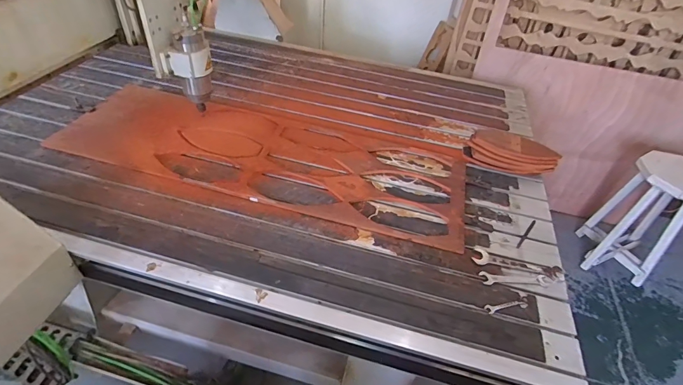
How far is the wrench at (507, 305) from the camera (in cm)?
95.7
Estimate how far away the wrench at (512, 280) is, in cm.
103.1
